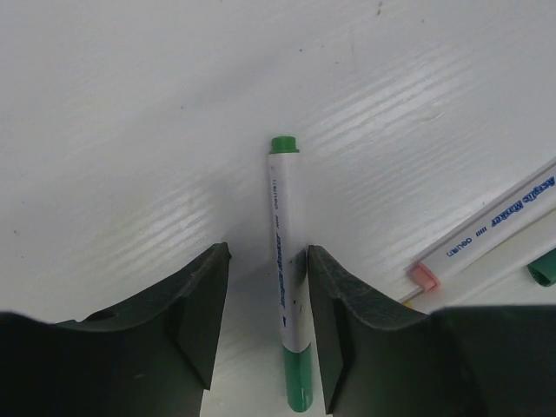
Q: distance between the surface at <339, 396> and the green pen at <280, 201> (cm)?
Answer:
It's about 8.5 cm.
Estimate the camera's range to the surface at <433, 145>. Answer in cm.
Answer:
About 14.5 cm.
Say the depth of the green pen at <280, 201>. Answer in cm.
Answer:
14.2 cm, roughly.
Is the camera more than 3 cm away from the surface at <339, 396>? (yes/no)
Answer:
Yes.
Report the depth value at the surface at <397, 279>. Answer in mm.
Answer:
It's 153 mm away.
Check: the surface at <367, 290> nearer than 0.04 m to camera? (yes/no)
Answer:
No.
